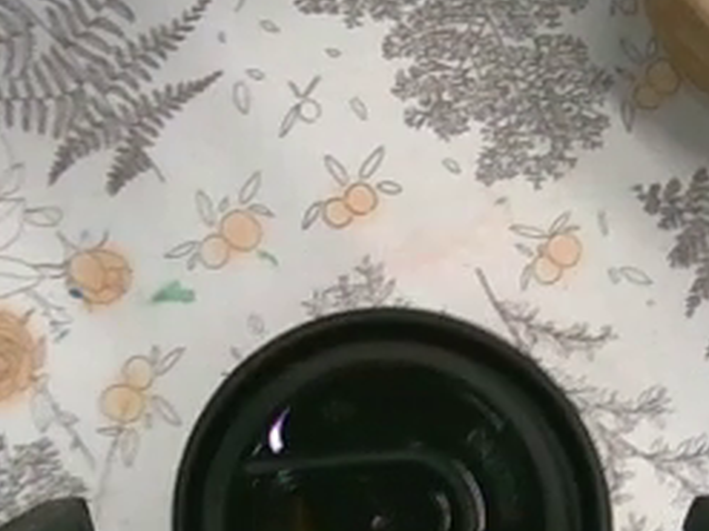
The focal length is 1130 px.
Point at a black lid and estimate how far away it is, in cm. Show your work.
Location: (388, 483)
Opposite edges: (173, 526), (609, 526)
Span in the image = 609 - 173 = 436 px
Real span ≈ 8.6 cm
Depth = focal length × real span / span in the image = 1130 × 8.6 / 436 = 22.3 cm
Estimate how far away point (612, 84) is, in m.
0.33
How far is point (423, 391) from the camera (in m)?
0.22
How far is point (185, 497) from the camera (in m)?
0.23
